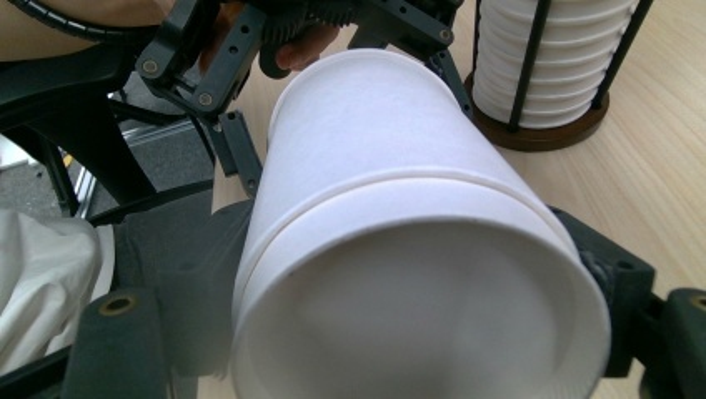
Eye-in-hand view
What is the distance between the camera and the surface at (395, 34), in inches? 6.7
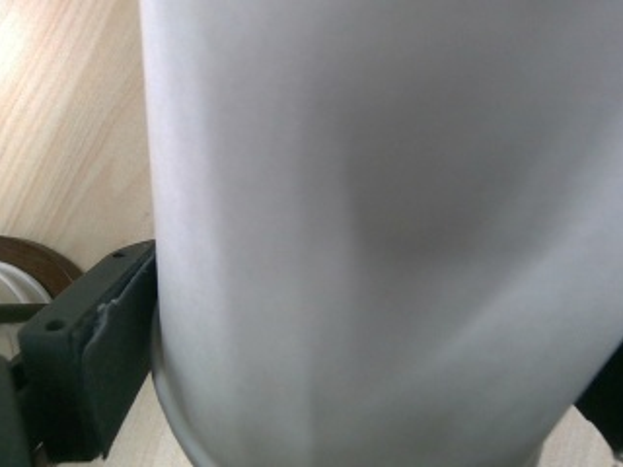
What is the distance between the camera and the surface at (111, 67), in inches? 8.0
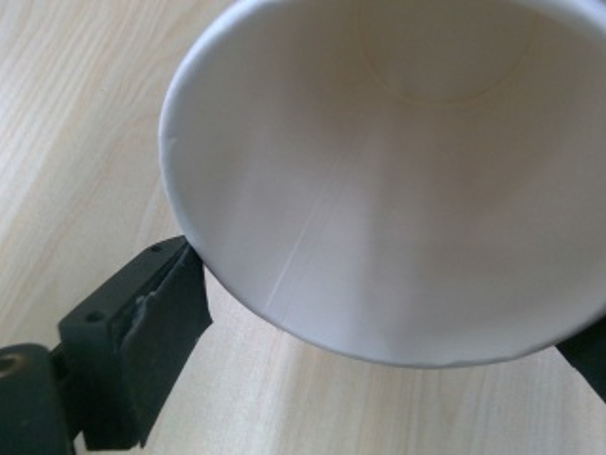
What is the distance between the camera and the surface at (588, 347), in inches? 2.9
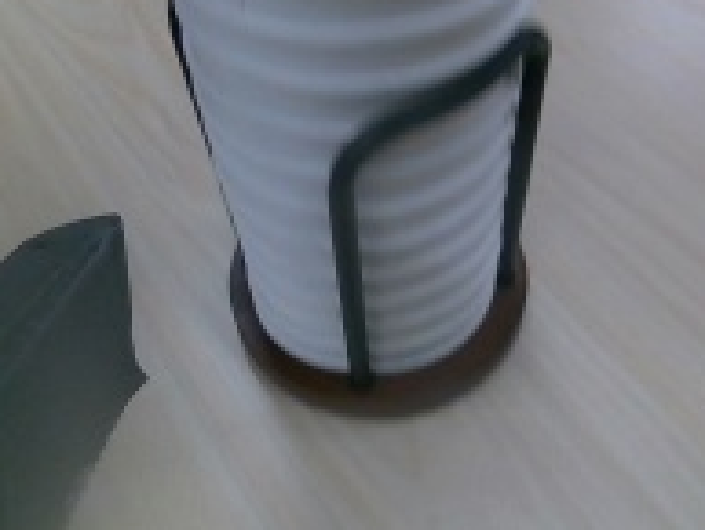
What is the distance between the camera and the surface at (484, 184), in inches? 8.5
